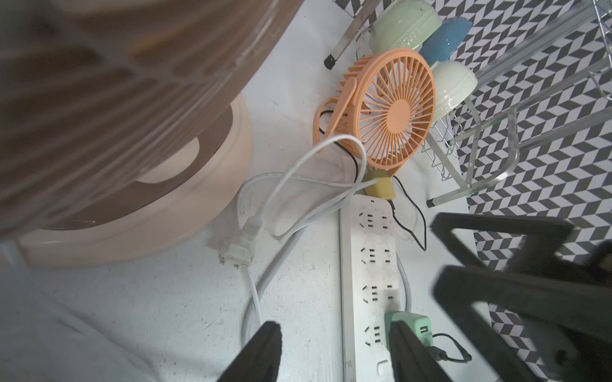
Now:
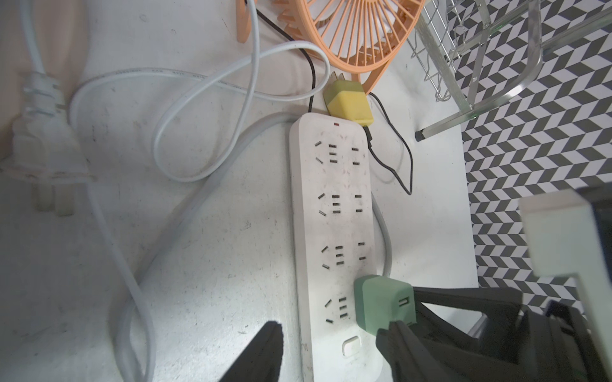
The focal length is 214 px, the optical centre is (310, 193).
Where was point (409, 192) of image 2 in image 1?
[424, 248]
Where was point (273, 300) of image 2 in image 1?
[326, 324]
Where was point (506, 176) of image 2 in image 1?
[511, 237]
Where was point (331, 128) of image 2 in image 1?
[369, 204]
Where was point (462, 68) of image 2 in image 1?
[463, 147]
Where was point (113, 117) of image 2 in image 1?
[253, 200]
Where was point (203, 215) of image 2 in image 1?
[289, 259]
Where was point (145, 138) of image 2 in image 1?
[264, 211]
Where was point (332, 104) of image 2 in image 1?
[366, 185]
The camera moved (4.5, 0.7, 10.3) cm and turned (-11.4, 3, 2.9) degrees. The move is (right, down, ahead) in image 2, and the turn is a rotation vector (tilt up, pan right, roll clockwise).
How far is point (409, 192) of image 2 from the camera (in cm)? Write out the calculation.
Same point in image 1: (424, 248)
Lens distortion: small
With the camera's turn undone = (424, 248) rotated by (11.4, -3, -2.9) degrees = (409, 198)
Parallax in y = 198 − 192 = 6 px, too small to triangulate
Estimated depth ≈ 34.5 cm
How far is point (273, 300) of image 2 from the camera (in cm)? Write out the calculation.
Same point in image 1: (326, 324)
Lens distortion: small, but non-square pixels can throw off triangulation
Estimated depth ≈ 18.8 cm
